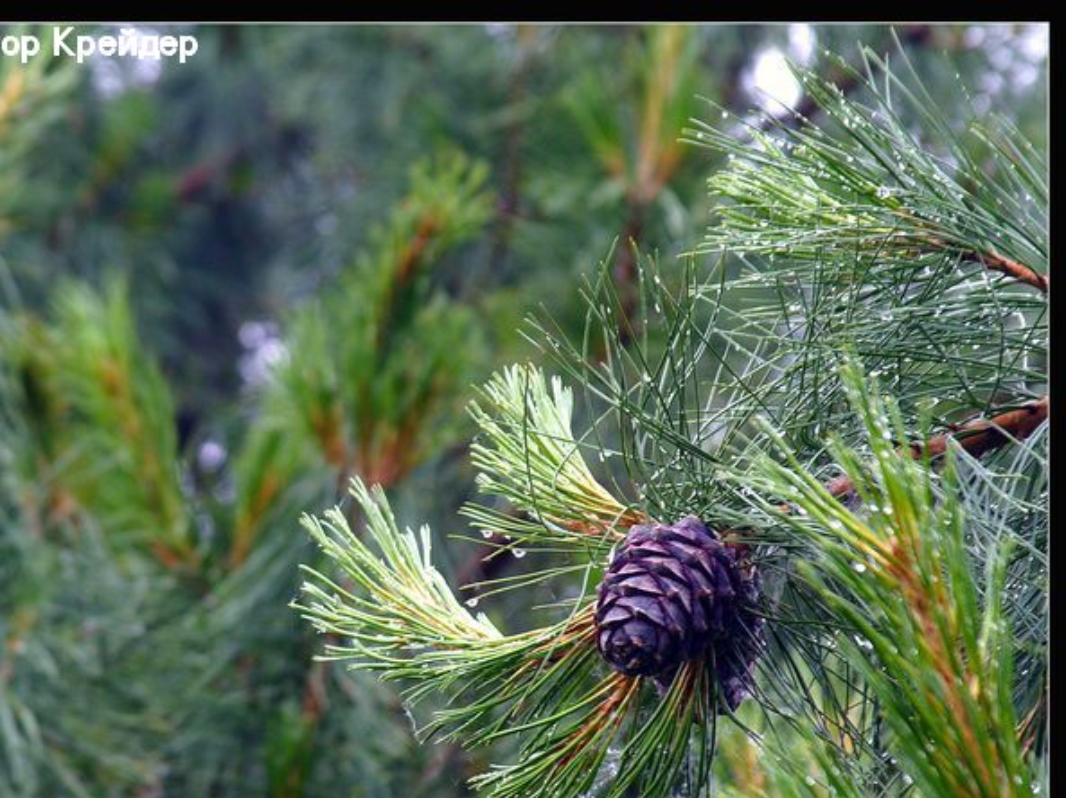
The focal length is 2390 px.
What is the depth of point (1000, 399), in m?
0.865
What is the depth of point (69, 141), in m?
1.842
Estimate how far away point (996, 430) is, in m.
0.849
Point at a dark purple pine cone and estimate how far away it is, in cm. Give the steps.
Location: (678, 606)
Edge pixels: (619, 547), (750, 678)
Size in pixels = √((750 − 619)² + (678 − 547)²) = 185 px
Real size ≈ 6.3 cm
Depth = focal length × real size ÷ size in pixels = 2390 × 6.3 ÷ 185 = 81.4 cm
